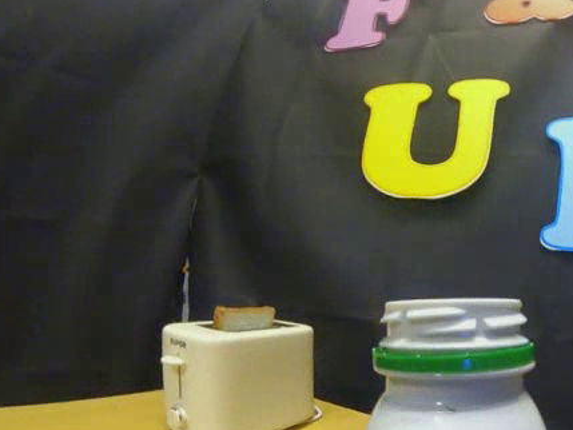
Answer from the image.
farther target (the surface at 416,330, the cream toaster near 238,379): cream toaster near 238,379
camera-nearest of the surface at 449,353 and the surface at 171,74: surface at 449,353
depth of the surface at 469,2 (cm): 81
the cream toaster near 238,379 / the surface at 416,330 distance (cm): 46
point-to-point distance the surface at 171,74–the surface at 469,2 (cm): 71
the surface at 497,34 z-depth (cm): 74
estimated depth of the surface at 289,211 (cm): 92
